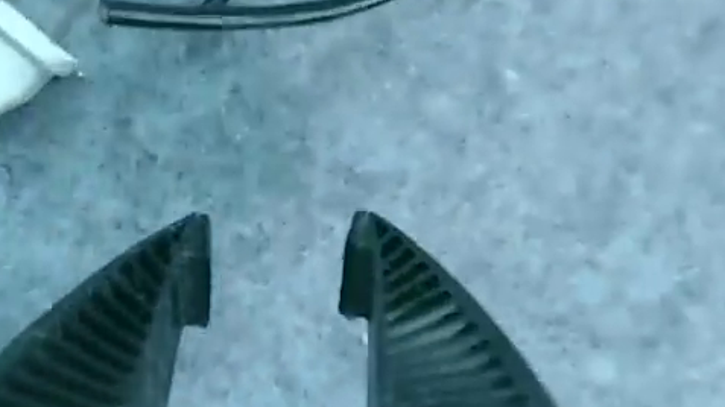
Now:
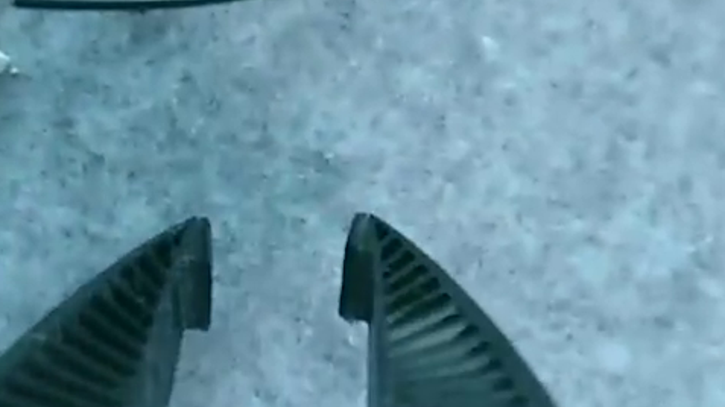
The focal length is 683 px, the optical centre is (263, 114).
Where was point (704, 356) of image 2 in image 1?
[684, 373]
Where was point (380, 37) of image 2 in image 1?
[413, 64]
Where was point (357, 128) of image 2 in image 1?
[387, 146]
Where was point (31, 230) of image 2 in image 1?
[86, 219]
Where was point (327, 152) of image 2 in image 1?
[357, 167]
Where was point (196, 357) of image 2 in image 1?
[227, 345]
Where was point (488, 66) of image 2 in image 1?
[508, 96]
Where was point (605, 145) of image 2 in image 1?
[608, 175]
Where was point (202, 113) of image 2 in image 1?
[248, 122]
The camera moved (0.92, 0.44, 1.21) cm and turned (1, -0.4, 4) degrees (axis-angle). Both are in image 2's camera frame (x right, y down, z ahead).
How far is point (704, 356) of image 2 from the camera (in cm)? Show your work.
In image 1: (684, 373)
Lens distortion: small
Without the rotation = (684, 373) rotated by (-1, 0.4, -4) degrees = (711, 357)
Disparity in x = 711 - 704 = 7 px, too small to triangulate
Depth by eye ~ 13.8 cm
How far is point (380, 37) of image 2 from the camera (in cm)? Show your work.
In image 1: (413, 64)
Lens distortion: small
Without the rotation = (413, 64) rotated by (-1, 0.4, -4) degrees = (414, 65)
Disparity in x = 414 - 380 = 34 px
Pixels from centre = 414 - 263 = 151 px
Depth = (focal length * move right - pixels from centre * move ahead) / disparity = (683 * 0.92 - 151 * 1.21) / 34 = (628.36 - 182.71) / 34 = 445.65 / 34 = 13.1 cm
